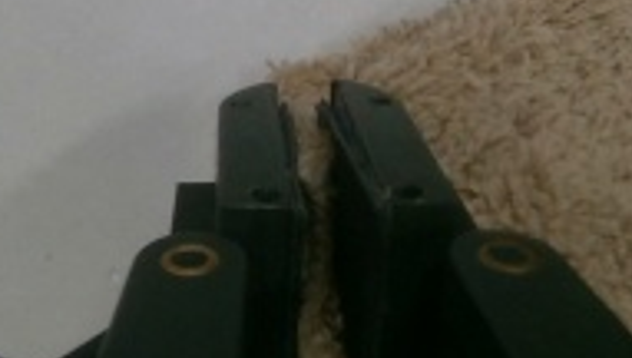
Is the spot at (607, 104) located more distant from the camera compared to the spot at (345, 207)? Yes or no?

yes

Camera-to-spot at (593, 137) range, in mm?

approx. 106 millimetres

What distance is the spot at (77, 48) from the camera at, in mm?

approx. 115 millimetres

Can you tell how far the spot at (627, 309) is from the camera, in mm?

approx. 98 millimetres

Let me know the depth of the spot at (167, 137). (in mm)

approx. 114 millimetres

